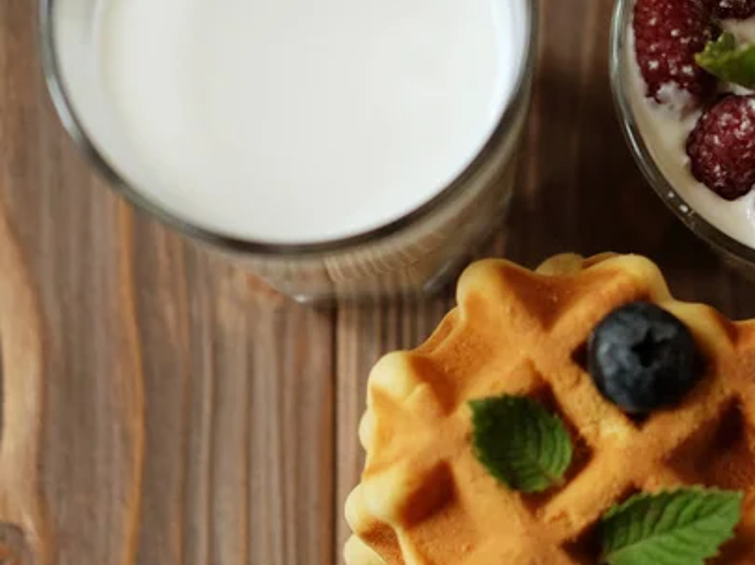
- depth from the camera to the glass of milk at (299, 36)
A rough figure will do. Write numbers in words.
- thirty-six centimetres
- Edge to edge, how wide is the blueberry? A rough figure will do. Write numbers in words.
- two centimetres
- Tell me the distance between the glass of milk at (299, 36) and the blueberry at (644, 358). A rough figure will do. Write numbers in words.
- eight centimetres
